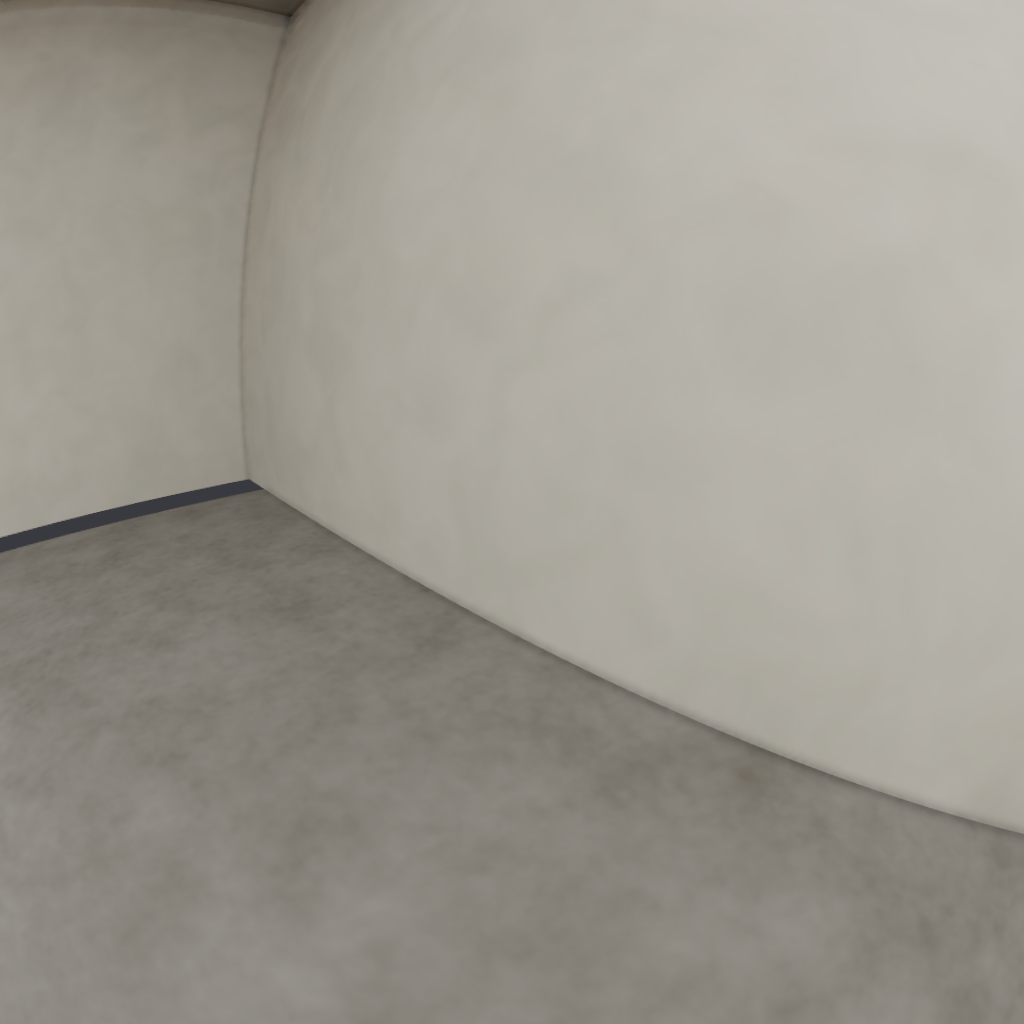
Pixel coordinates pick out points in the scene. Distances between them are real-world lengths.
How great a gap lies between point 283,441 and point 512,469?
1.787m

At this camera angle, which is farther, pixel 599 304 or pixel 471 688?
pixel 471 688

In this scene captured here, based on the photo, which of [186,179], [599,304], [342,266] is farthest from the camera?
[186,179]

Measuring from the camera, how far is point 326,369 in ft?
6.393

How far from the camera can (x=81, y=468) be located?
6.831ft

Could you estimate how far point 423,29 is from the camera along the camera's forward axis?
1119 millimetres

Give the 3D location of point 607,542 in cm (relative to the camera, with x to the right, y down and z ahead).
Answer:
(24.2, 7.7, 115.2)

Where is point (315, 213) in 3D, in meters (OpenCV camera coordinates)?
(-0.980, -1.488, 1.824)

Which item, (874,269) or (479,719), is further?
(479,719)

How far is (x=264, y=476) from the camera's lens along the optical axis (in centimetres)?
282.2

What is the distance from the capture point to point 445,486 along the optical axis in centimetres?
153.1

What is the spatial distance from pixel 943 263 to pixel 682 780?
3.945 ft

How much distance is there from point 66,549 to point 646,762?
2852 millimetres

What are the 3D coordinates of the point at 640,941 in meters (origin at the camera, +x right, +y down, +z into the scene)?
(0.215, 0.718, 0.513)

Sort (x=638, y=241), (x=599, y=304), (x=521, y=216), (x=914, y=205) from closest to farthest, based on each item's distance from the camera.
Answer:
(x=914, y=205) < (x=638, y=241) < (x=599, y=304) < (x=521, y=216)

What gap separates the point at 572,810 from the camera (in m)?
0.810

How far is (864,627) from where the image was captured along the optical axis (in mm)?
747

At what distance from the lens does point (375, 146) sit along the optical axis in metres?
1.437

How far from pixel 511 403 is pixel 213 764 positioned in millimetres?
1212

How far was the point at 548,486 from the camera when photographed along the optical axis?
1.241 metres

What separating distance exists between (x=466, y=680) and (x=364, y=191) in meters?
1.891

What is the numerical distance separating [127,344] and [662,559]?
3294mm

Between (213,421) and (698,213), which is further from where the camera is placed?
(213,421)
